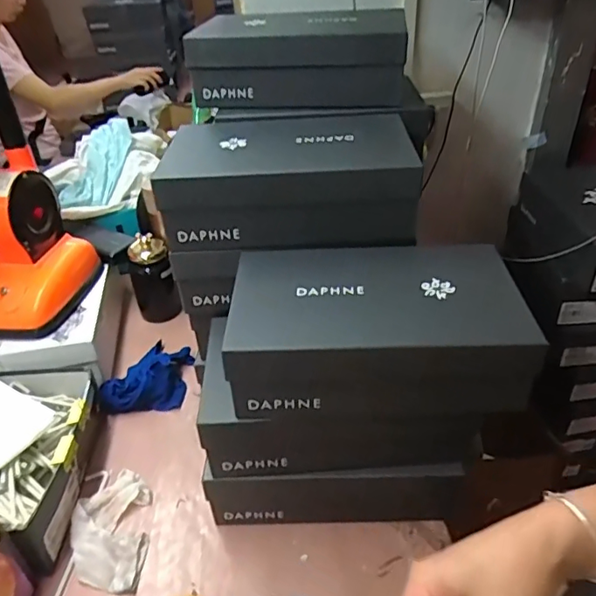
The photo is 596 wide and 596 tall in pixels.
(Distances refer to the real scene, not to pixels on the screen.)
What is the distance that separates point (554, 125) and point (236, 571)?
101.7cm

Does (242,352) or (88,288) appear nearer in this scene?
(242,352)

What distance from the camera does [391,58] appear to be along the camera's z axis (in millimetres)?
690

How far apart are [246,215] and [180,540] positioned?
0.405 metres

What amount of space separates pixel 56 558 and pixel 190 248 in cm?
39.7

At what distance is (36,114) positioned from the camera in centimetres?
184.1

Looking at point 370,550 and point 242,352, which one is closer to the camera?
point 242,352

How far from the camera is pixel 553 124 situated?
3.574ft

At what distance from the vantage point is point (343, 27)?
29.35 inches

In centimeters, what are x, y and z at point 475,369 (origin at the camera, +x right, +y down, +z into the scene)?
(16.6, 6.6, 49.7)

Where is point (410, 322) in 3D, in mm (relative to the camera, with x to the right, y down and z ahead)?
(108, 24, 513)

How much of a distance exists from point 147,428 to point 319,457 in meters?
0.324

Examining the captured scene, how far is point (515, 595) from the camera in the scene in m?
0.314

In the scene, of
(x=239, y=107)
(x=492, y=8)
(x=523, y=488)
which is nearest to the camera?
(x=239, y=107)

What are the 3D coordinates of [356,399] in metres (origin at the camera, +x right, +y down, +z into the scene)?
(0.060, 0.103, 0.539)

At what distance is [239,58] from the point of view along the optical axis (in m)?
0.714

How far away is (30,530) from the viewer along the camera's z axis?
581 millimetres

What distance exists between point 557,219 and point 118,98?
1590mm

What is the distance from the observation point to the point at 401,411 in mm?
551

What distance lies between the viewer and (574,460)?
1.188 meters

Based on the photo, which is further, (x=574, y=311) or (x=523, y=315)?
(x=574, y=311)

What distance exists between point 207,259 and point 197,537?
1.118ft

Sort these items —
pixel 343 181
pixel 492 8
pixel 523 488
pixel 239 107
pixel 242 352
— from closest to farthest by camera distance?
pixel 242 352
pixel 343 181
pixel 239 107
pixel 492 8
pixel 523 488
